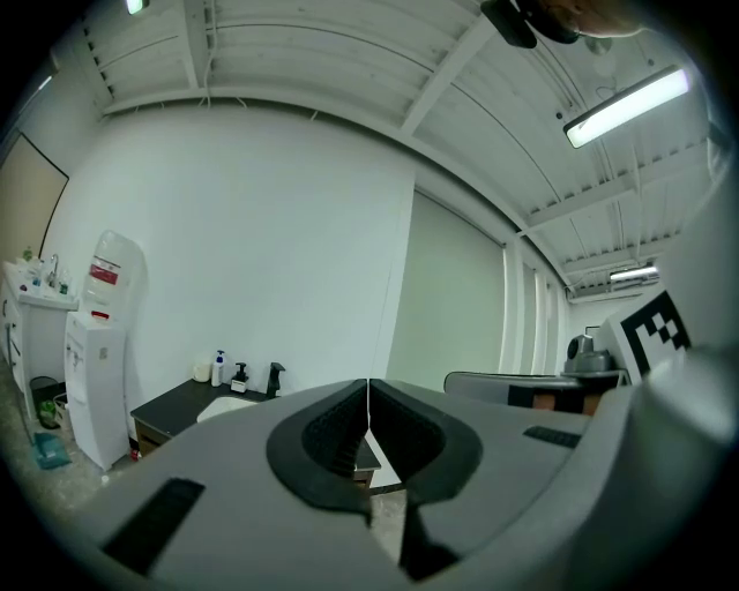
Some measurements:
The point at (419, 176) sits 133.1 centimetres from the camera.
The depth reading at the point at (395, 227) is 106.7 centimetres.
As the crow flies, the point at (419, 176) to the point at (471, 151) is 54.1 centimetres.
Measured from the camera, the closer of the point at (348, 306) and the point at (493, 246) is the point at (348, 306).
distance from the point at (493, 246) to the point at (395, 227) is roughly 139.1 centimetres
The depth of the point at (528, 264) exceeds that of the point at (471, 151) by 79.3 centimetres.
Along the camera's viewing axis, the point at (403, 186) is 115.4 centimetres out.
